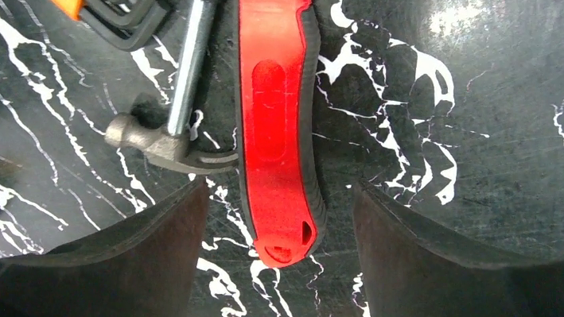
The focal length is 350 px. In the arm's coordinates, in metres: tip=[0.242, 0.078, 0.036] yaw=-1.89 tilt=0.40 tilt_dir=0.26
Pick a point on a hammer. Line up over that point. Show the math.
Hammer: at (161, 142)
Where the gripper would land: (281, 177)
Error right in the picture: about -0.058 m
Error up in the picture: about 0.008 m
Picture right, in the arm's axes = (cos(yaw), sin(yaw)) = (cos(-1.89), sin(-1.89)) = (-0.314, -0.949)
Picture up, in the arm's axes = (-sin(yaw), cos(yaw)) = (0.949, -0.314)
Move = error right * picture right + error up * picture up = -0.058 * (-0.314, -0.949) + 0.008 * (0.949, -0.314) = (0.026, 0.053) m
Target = tip + move = (0.242, 0.078) + (0.026, 0.053) = (0.268, 0.131) m
Length of the move = sqrt(0.026^2 + 0.053^2) = 0.059 m
Lined up to begin with (within 0.02 m)? 0.059 >= 0.02, so no
